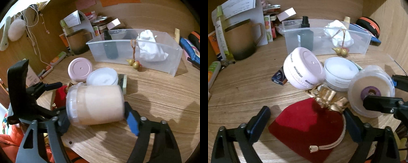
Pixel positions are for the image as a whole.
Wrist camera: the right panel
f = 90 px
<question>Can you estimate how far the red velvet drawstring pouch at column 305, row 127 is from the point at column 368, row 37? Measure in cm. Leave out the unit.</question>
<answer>28.1</answer>
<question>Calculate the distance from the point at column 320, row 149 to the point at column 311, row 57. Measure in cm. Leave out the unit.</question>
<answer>12.3</answer>
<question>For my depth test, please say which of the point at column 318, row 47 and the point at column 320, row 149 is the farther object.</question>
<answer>point at column 318, row 47</answer>
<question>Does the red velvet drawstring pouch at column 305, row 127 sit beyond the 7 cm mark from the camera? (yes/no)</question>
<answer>yes</answer>
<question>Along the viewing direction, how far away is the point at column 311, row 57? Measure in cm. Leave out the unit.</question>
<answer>12.9</answer>
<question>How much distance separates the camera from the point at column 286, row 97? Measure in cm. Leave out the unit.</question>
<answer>13.2</answer>
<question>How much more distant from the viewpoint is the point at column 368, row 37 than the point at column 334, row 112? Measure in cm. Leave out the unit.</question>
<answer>9.9</answer>
